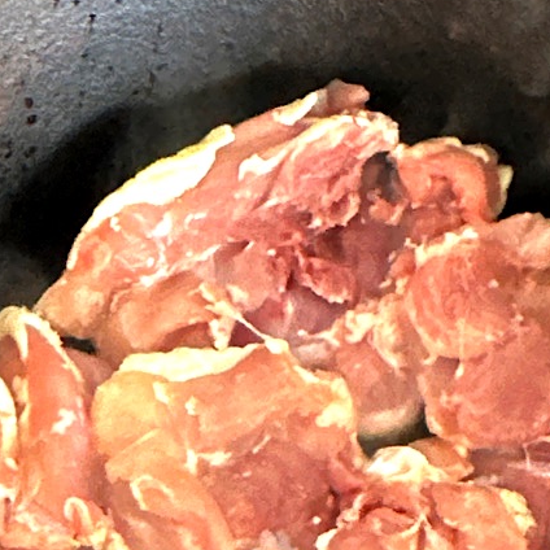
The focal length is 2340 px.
Give me a length estimate for the raw chicken thigh piece at pixel (275, 240). Measure in centimetres. Answer in JSON.
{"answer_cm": 11.0}

how far away is the raw chicken thigh piece at pixel (275, 240) from the camera in this shot
Measure in centimetres. Answer in JSON.
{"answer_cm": 54.4}

